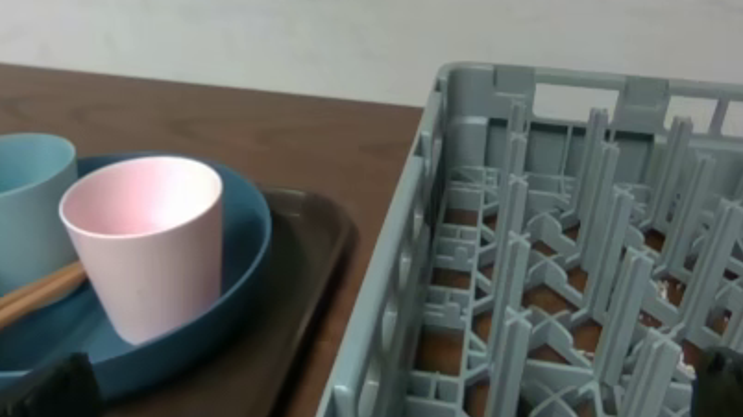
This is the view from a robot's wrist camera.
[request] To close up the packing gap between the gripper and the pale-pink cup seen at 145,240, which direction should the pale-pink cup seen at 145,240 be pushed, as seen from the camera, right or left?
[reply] Right.
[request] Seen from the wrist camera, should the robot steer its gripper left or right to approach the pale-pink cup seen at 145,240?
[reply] Left.
